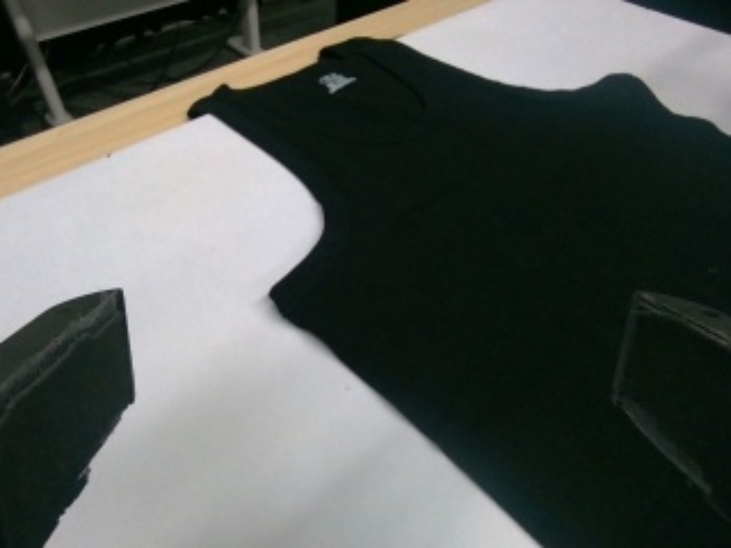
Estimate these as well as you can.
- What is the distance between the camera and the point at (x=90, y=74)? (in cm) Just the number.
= 163.8
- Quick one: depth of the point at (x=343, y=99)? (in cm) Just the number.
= 41.4
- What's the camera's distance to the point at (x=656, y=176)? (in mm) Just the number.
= 373
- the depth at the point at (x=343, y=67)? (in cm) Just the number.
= 45.2
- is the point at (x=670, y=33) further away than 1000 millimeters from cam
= nope
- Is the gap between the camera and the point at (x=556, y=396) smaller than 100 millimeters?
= nope
